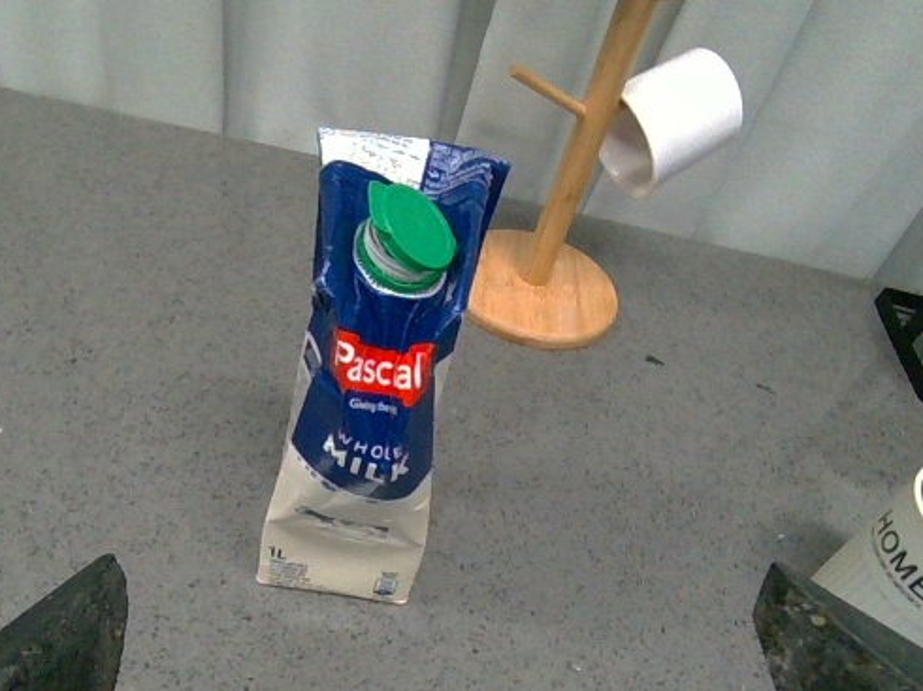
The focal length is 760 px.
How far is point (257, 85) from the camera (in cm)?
63.0
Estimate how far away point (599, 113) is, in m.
0.449
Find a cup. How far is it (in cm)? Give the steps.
Pixel: (680, 108)
Edge pixels: (638, 76), (696, 160)
Size in the image = sqrt((696 - 638)^2 + (160 - 76)^2) = 102 px
Real size ≈ 6.2 cm
Distance = focal length * real size / size in the image = 760 * 6.2 / 102 = 46.2 cm
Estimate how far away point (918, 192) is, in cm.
60.2
